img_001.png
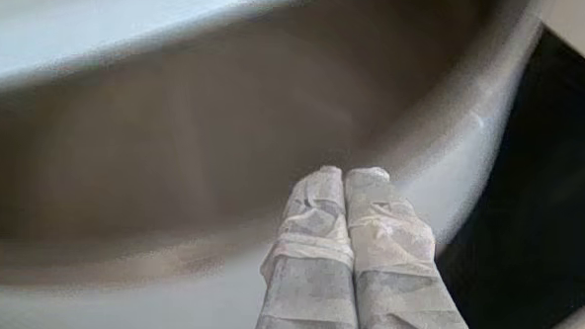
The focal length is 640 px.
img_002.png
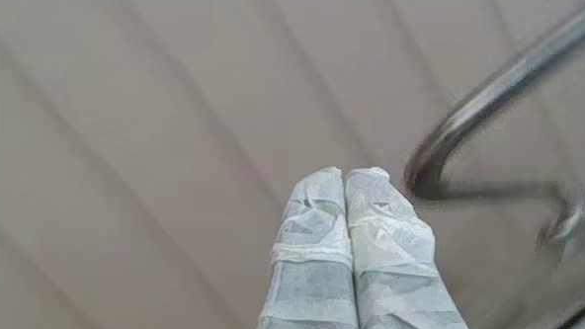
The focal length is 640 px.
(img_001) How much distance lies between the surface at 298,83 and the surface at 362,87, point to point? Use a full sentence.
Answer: Measured in 3D, the distance from the surface at 298,83 to the surface at 362,87 is 33 mm.
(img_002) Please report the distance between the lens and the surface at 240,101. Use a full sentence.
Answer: Measured from the camera, the surface at 240,101 is 426 mm away.
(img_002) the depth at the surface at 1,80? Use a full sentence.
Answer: The surface at 1,80 has a depth from the camera of 369 mm.
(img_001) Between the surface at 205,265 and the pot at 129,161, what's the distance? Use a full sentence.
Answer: Measured in 3D, the distance from the surface at 205,265 to the pot at 129,161 is 157 mm.
